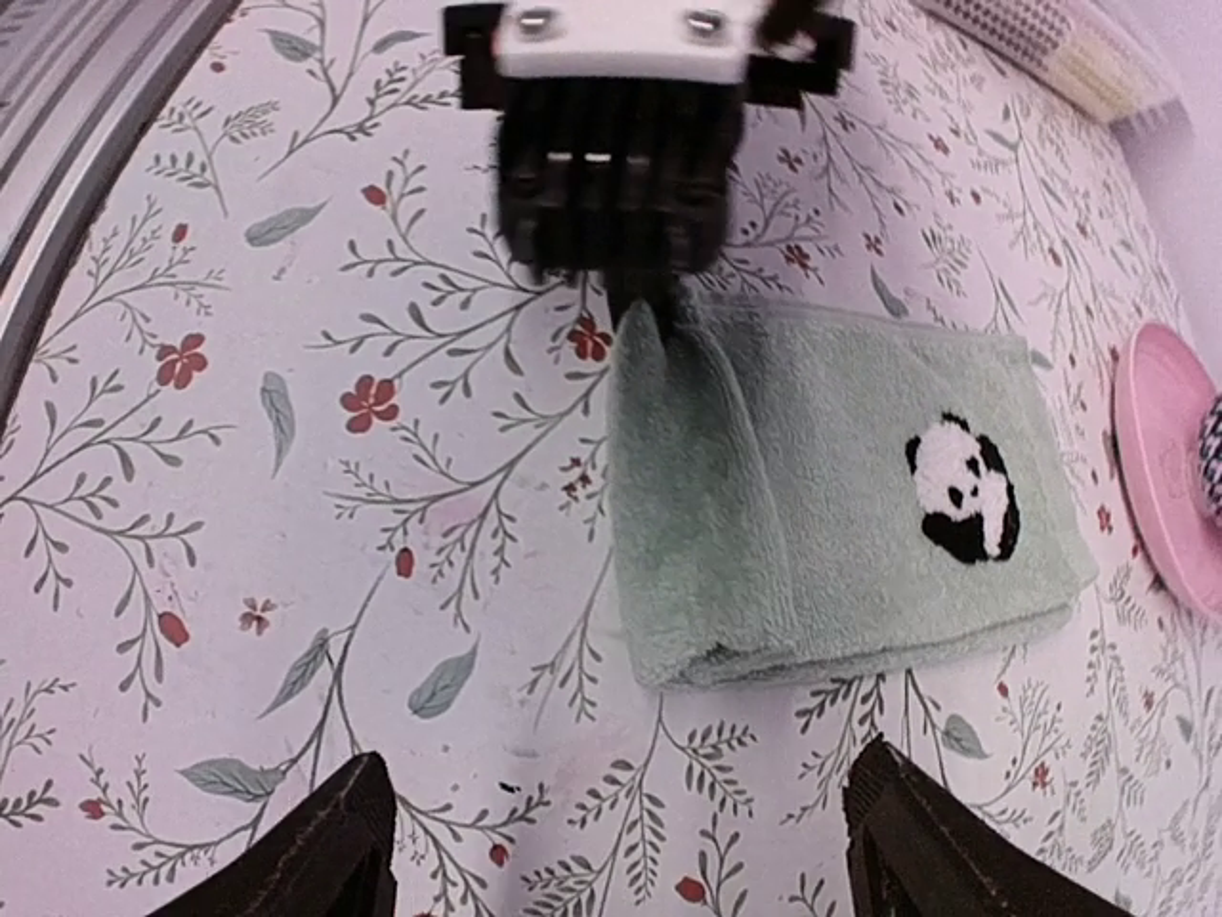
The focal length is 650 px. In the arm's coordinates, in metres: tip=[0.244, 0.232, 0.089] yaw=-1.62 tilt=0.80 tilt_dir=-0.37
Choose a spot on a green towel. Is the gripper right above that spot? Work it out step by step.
Green towel: at (842, 495)
Going straight down, the gripper lands at: (529, 733)
Error right in the image ≈ 0.106 m
Error up in the image ≈ 0.072 m
Image right, in the arm's axes = (cos(yaw), sin(yaw)) = (cos(-1.62), sin(-1.62)) = (-0.049, -0.999)
Image up, in the arm's axes = (-sin(yaw), cos(yaw)) = (0.999, -0.049)
Move = error right × image right + error up × image up = 0.106 × (-0.049, -0.999) + 0.072 × (0.999, -0.049) = (0.067, -0.109) m
Goal = tip + move = (0.244, 0.232) + (0.067, -0.109) = (0.311, 0.123) m
Length of the move = √(0.067² + (-0.109)²) = 0.128 m
Lined up (within 0.02 m)? 0.128 ≥ 0.02, so no
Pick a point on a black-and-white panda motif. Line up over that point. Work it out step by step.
Black-and-white panda motif: at (965, 491)
Going straight down, the gripper lands at: (529, 733)
Error right in the image ≈ 0.170 m
Error up in the image ≈ 0.075 m
Image right, in the arm's axes = (cos(yaw), sin(yaw)) = (cos(-1.62), sin(-1.62)) = (-0.049, -0.999)
Image up, in the arm's axes = (-sin(yaw), cos(yaw)) = (0.999, -0.049)
Move = error right × image right + error up × image up = 0.170 × (-0.049, -0.999) + 0.075 × (0.999, -0.049) = (0.067, -0.174) m
Goal = tip + move = (0.244, 0.232) + (0.067, -0.174) = (0.311, 0.058) m
Length of the move = √(0.067² + (-0.174)²) = 0.186 m
Lined up before moving (within 0.02 m)? 0.186 ≥ 0.02, so no
